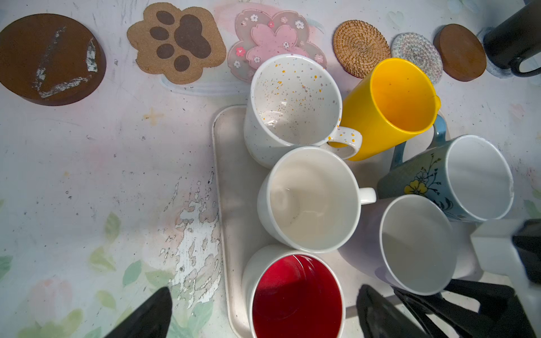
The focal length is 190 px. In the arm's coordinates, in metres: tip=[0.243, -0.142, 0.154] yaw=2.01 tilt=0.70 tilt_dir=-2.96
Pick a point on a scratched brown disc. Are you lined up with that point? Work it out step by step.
Scratched brown disc: at (51, 52)
Spot straight below the gripper: (240, 248)
Error right in the image ≈ -0.225 m
Error up in the image ≈ 0.214 m
Image right, in the arm's axes = (cos(yaw), sin(yaw)) = (cos(2.01), sin(2.01)) = (-0.425, 0.905)
Image up, in the arm's axes = (-sin(yaw), cos(yaw)) = (-0.905, -0.425)
Move = error right × image right + error up × image up = -0.225 × (-0.425, 0.905) + 0.214 × (-0.905, -0.425) = (-0.098, -0.295) m
New position = tip + move = (0.243, -0.142) + (-0.098, -0.295) = (0.145, -0.437) m
Length of the move = √((-0.098)² + (-0.295)²) = 0.311 m
Lined up (within 0.02 m)? 0.311 ≥ 0.02, so no
